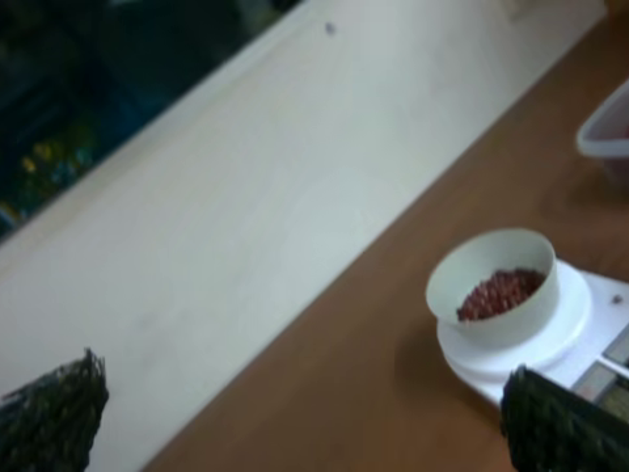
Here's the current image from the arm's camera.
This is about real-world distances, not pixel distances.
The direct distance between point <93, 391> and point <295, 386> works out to 49.8 cm.
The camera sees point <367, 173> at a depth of 74.3 cm.
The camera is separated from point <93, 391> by 9.0 cm.
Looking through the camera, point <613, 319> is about 34.3 cm away.
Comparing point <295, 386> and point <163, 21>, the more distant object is point <163, 21>.
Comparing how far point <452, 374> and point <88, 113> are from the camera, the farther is point <88, 113>.
